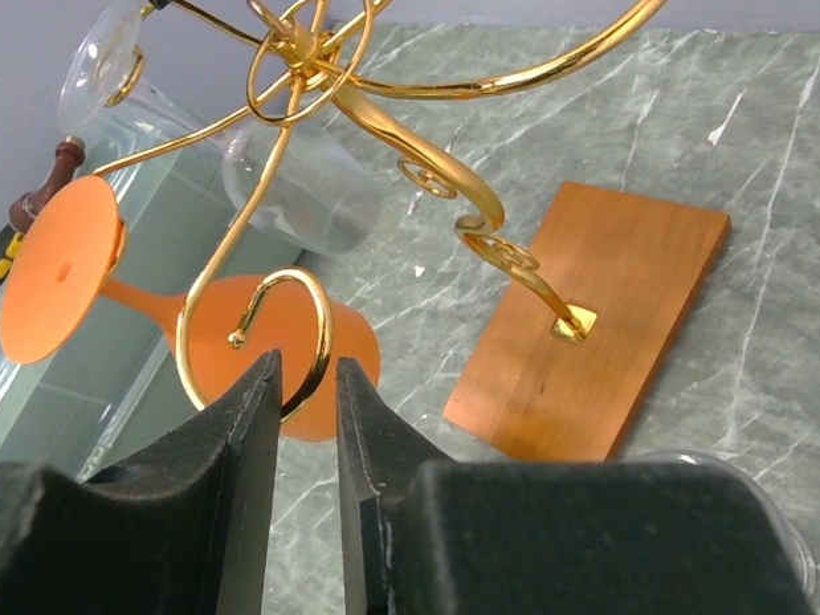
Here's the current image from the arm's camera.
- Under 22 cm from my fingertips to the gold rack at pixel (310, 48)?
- Yes
